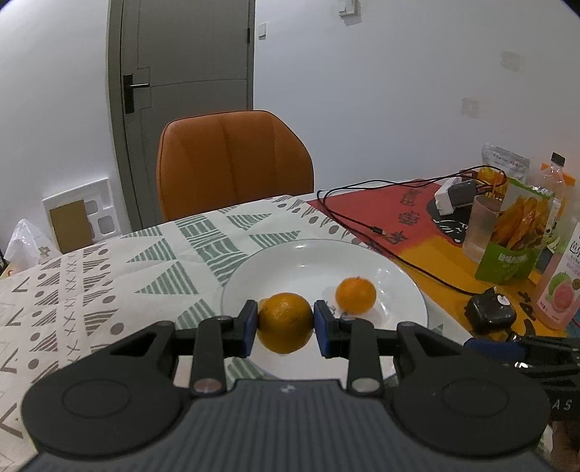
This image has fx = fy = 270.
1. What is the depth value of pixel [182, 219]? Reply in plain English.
Somewhere near 45.9cm.
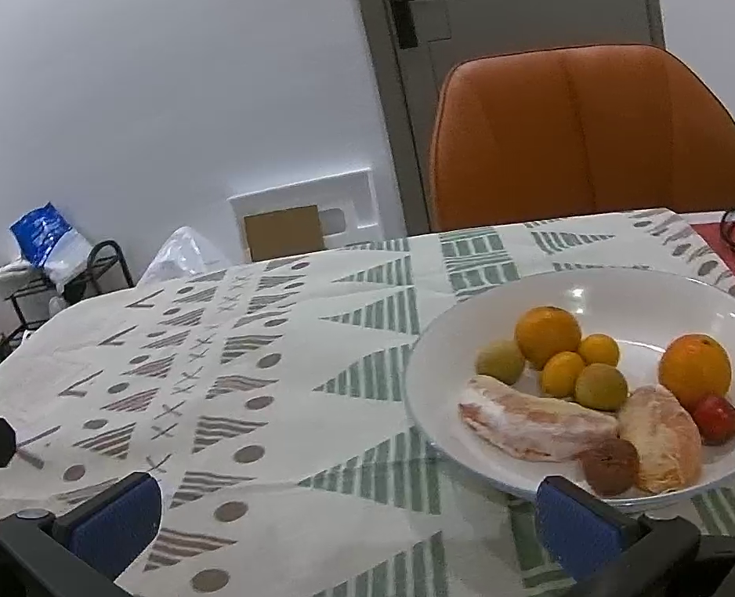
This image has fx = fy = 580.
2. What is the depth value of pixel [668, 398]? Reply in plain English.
Somewhere near 25.2cm.
